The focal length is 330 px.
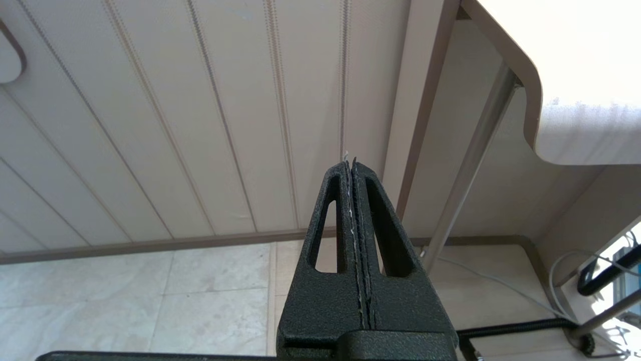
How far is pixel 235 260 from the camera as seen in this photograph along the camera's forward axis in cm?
98.7

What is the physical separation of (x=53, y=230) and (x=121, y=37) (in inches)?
31.47

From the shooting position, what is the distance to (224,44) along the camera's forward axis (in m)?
0.577

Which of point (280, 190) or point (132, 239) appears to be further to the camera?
point (132, 239)

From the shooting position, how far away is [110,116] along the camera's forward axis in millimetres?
691

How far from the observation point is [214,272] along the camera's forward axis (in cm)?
96.8

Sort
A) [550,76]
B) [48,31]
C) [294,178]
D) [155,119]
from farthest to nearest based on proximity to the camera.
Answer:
[294,178]
[155,119]
[48,31]
[550,76]

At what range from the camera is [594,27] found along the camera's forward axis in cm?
25.2

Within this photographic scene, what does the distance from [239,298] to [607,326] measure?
98.0 cm

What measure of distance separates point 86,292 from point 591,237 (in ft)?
4.527

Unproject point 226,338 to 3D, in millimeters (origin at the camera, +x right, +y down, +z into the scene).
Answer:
(-248, 393, 844)

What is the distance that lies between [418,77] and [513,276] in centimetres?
72.9

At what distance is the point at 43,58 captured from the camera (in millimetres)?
591

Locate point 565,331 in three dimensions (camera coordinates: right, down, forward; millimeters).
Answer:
(632, 374, 835)

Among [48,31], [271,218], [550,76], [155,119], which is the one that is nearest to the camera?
[550,76]

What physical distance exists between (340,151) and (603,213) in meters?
0.621

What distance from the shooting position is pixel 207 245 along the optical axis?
1.045 metres

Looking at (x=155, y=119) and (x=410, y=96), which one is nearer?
(x=410, y=96)

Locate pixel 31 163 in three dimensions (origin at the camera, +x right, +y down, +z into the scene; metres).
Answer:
(-0.720, -0.061, 0.794)

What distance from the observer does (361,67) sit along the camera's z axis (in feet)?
2.019

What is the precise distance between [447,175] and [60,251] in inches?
48.70

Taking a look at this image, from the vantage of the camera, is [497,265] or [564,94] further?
[497,265]

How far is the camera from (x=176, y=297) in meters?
0.927
